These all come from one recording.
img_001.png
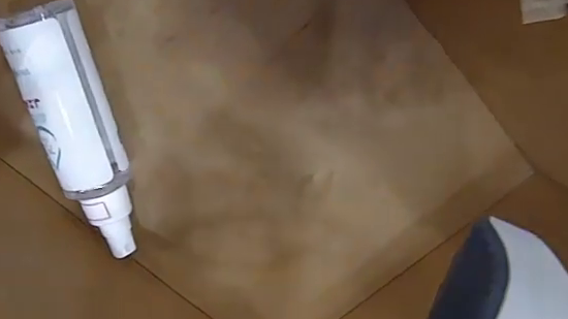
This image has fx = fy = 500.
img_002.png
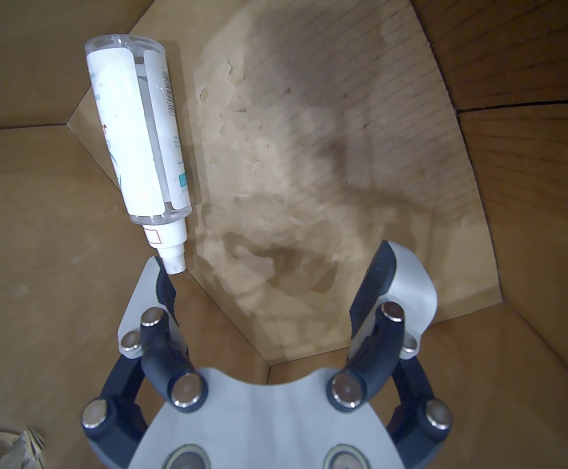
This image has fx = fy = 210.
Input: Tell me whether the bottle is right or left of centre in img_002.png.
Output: Left
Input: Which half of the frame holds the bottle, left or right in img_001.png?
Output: Left
